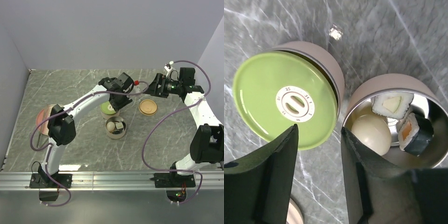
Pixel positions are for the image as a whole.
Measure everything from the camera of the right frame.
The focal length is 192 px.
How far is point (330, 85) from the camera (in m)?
0.19
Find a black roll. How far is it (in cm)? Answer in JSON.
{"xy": [415, 133], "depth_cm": 21.9}
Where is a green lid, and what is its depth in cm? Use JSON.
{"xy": [286, 99], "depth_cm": 20.5}
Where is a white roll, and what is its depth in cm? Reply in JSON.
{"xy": [394, 104], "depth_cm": 22.4}
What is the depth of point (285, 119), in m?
0.22
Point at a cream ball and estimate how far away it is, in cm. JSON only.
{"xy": [371, 132], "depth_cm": 23.3}
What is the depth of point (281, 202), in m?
0.09
